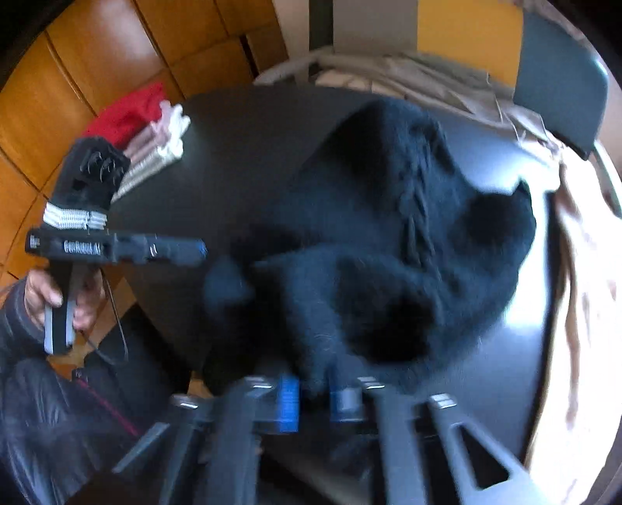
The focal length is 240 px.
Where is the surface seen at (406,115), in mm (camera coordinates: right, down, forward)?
(97, -158, 192)

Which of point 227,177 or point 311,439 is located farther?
point 227,177

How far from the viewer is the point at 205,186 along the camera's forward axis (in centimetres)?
33.2

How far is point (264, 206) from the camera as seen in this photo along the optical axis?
11.14 inches

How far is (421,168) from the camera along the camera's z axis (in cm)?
19.3

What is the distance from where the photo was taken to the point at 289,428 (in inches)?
2.54

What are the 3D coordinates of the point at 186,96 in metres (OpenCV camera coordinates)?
(-0.613, -0.848, 0.821)

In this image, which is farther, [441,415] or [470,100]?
[470,100]

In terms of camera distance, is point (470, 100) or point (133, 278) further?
point (470, 100)

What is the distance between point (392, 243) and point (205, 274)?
0.658 ft

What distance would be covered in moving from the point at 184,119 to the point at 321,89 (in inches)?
14.44

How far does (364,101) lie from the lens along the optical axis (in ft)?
1.24

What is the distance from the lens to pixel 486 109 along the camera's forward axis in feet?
1.44

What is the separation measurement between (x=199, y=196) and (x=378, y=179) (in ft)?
0.88

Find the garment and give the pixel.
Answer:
(389, 241)

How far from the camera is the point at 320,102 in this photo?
0.40 metres

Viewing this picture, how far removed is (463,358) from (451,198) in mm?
153

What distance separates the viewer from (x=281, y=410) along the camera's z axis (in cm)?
7.0
